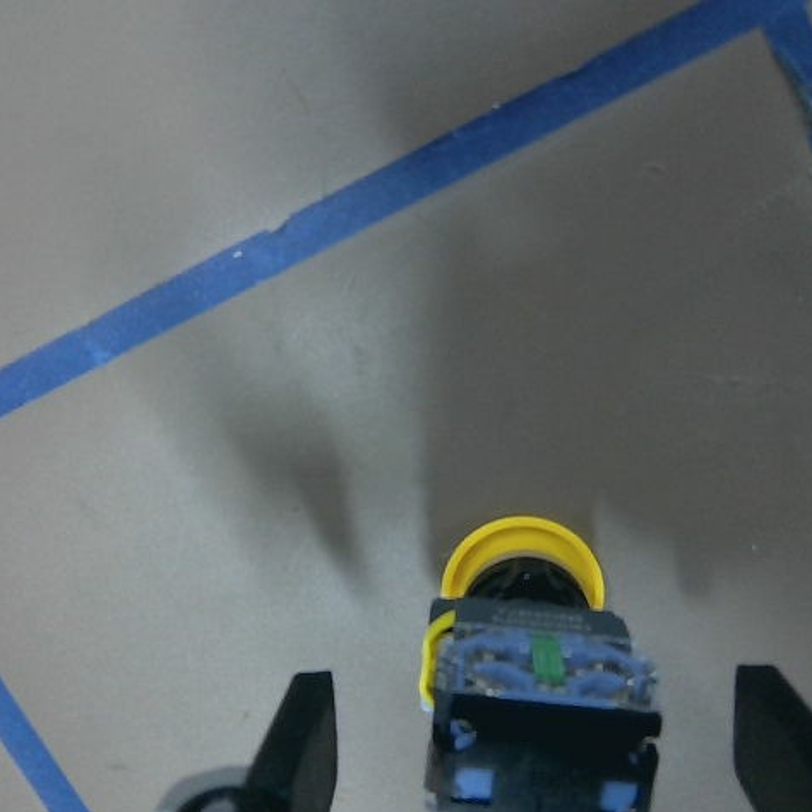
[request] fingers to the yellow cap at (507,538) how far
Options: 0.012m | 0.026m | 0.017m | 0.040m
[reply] 0.040m
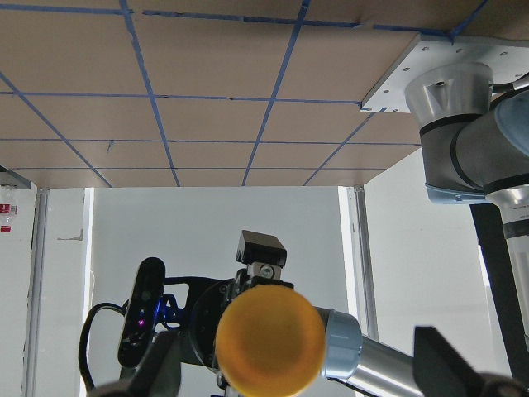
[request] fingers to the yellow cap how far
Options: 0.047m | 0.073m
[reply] 0.047m
